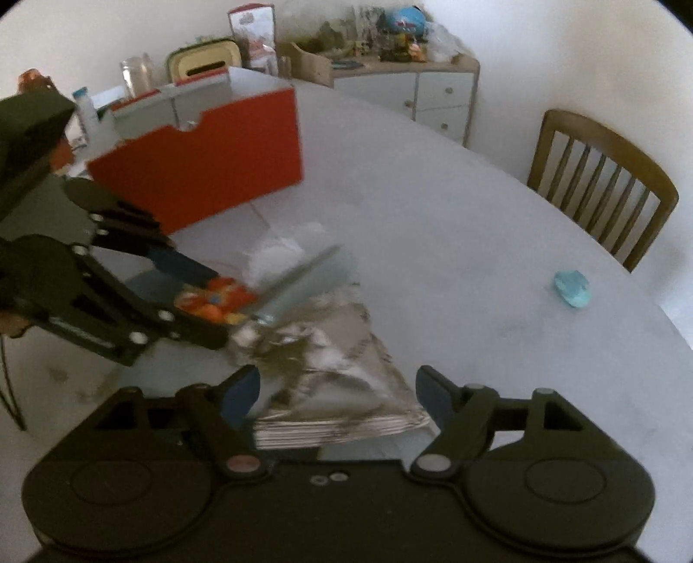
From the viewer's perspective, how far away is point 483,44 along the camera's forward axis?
2.479 ft

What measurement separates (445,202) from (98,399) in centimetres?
35.9

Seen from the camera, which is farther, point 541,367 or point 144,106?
point 144,106

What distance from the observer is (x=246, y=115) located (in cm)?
24.8

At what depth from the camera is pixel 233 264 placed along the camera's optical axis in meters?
0.258

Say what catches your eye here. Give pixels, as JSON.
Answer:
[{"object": "blurred snack packet", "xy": [329, 346]}]

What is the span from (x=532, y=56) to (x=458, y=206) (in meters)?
0.859

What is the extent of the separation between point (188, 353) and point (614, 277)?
1.290ft

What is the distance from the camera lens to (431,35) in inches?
30.91

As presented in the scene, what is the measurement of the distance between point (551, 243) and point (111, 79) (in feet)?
3.171

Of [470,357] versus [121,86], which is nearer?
[470,357]

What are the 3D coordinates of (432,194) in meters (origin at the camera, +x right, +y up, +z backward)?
(0.097, 0.108, -0.320)

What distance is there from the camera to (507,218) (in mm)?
296

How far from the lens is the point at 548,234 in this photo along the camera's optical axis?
0.280 m

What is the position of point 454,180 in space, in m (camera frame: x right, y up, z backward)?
(0.130, 0.133, -0.340)

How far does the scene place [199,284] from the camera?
0.703 ft

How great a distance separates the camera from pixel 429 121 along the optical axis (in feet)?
2.924

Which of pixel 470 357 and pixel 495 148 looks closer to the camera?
pixel 470 357
